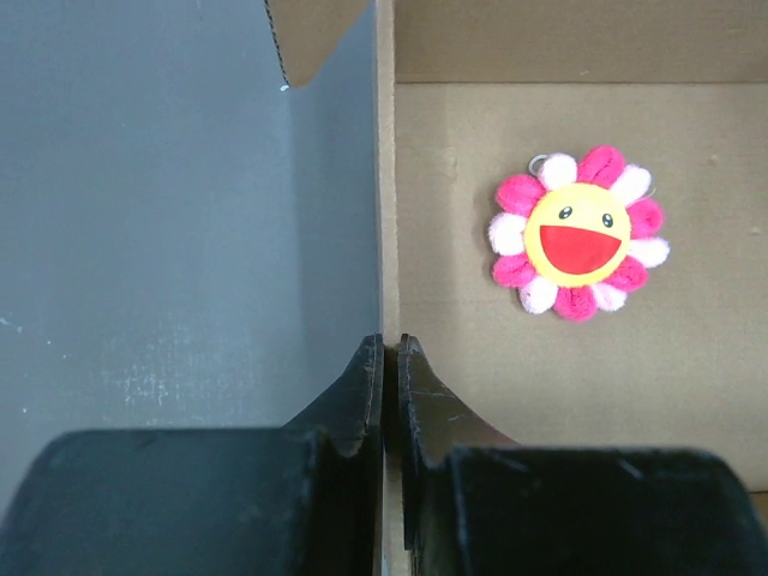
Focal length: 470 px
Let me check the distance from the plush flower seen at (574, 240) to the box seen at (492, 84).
The segment joining the plush flower seen at (574, 240) and the box seen at (492, 84) has a length of 79 millimetres.
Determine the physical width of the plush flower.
The width across the plush flower works out to 67 millimetres.
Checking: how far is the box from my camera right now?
In this image, the depth of the box is roughly 203 millimetres.
